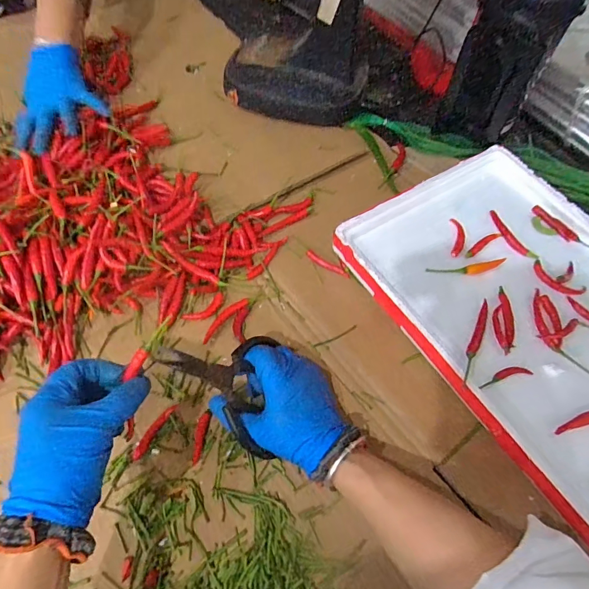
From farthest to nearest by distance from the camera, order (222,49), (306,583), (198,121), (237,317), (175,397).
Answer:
(222,49) > (198,121) > (237,317) > (175,397) > (306,583)

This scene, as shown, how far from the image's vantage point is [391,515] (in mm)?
341

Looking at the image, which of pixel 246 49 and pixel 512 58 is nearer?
pixel 512 58

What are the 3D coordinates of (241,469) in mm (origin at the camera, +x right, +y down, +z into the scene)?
(-51, 170, 411)

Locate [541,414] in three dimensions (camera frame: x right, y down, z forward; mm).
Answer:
(248, 120, 423)

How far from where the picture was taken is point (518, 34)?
50.1 cm

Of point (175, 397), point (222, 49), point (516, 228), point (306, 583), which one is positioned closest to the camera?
point (306, 583)

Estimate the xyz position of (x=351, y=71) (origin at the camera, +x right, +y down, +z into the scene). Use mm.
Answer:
(84, -328, 621)

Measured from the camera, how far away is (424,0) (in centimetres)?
70.5

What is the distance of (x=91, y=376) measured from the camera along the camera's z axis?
1.074 ft

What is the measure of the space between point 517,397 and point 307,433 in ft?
0.716

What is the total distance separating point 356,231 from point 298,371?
0.193 m

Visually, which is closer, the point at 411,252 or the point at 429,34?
the point at 411,252

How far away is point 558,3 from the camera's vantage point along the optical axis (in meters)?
0.459

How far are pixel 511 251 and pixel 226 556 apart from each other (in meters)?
0.457

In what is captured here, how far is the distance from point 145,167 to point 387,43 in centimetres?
50.3

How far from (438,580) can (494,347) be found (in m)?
0.239

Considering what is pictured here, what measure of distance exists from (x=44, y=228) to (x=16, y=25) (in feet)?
1.638

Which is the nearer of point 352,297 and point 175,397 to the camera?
point 175,397

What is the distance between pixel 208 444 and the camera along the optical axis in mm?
421

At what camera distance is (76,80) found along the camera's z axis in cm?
57.6

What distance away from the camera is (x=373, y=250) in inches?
20.08

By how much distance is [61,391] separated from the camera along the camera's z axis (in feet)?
0.992
